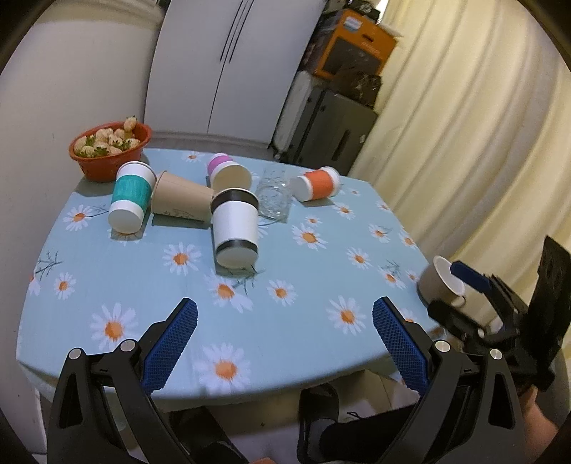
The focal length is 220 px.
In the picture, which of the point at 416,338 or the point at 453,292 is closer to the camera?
the point at 416,338

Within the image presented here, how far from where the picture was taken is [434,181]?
34.57 inches

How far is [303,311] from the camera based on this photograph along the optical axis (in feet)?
0.931

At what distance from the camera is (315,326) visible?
0.889 ft

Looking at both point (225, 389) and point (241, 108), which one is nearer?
point (225, 389)

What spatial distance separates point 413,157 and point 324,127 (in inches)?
20.67

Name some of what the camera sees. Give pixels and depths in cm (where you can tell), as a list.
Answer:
- beige mug (441, 286): 33.1 cm
- orange-sleeved cup (316, 184): 44.2 cm
- pink-rimmed cup (228, 173): 35.0 cm
- brown cup (180, 198): 28.8 cm
- clear glass (273, 195)
- daisy tablecloth (303, 339): 25.3 cm

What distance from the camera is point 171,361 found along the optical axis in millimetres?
76

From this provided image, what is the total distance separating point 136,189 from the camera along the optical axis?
0.828 ft

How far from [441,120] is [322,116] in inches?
26.17

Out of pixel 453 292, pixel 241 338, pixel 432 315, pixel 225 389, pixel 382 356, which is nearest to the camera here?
pixel 432 315

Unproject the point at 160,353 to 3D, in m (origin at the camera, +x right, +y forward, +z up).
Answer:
(-0.050, 0.068, -0.045)

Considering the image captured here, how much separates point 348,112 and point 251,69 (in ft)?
2.425

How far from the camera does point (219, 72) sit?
1.119 meters

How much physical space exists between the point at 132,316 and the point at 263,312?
16.1 centimetres

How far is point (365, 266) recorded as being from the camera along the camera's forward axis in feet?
1.278

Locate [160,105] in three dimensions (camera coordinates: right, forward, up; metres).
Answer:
(-0.880, 1.146, 0.932)

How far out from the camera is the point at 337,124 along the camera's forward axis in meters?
1.115
